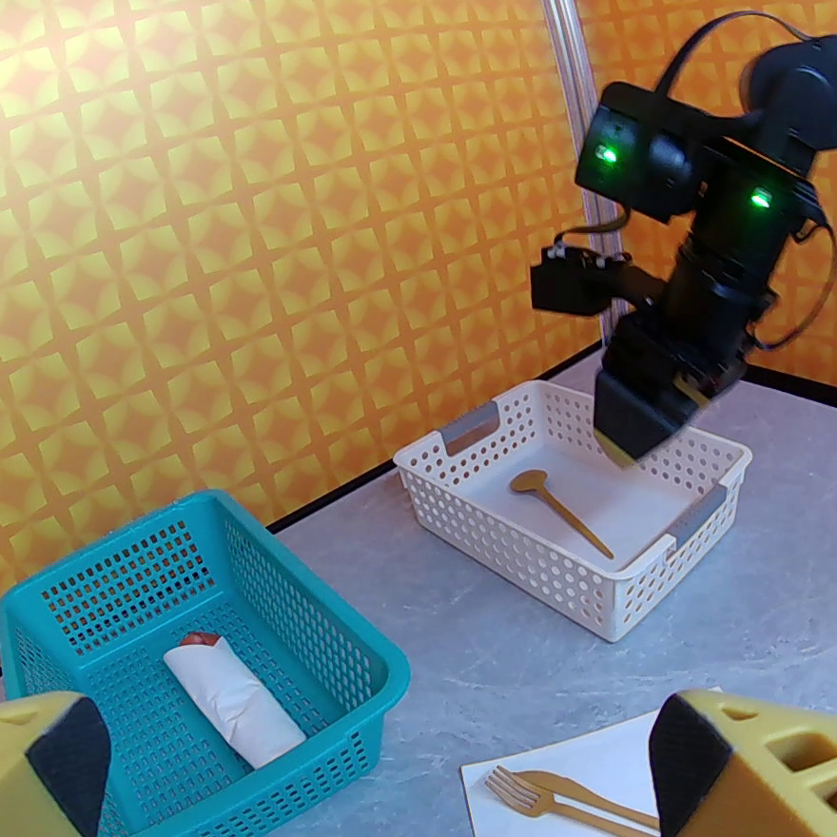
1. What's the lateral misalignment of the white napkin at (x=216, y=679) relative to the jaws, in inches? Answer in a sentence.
The arm's lateral step to align the jaws with the white napkin at (x=216, y=679) is 4.0 in left.
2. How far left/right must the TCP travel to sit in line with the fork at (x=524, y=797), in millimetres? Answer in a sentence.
Laterally, the fork at (x=524, y=797) lies away from the gripper tips by 118 mm right.
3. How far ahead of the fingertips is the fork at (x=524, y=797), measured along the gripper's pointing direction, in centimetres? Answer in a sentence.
In the pointing direction, the distance still to close between the jaws and the fork at (x=524, y=797) is 13.0 cm.
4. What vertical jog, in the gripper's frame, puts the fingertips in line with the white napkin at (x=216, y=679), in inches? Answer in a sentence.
The up/down move of the end effector in its own frame that lines it up with the white napkin at (x=216, y=679) is 13.0 in down.
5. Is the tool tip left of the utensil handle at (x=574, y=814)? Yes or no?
Yes.
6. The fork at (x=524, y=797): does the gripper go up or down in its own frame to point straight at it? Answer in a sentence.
In the gripper's frame, the vertical direction toward the fork at (x=524, y=797) is down.
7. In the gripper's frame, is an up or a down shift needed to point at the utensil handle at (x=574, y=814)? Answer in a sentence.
In the end effector's frame, the vertical direction toward the utensil handle at (x=574, y=814) is down.
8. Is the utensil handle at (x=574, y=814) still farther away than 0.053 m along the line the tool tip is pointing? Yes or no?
Yes.
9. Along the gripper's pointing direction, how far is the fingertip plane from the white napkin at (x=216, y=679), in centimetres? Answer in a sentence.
Projected onto the approach axis, the distance from the fingertips to the white napkin at (x=216, y=679) comes to 26.7 cm.
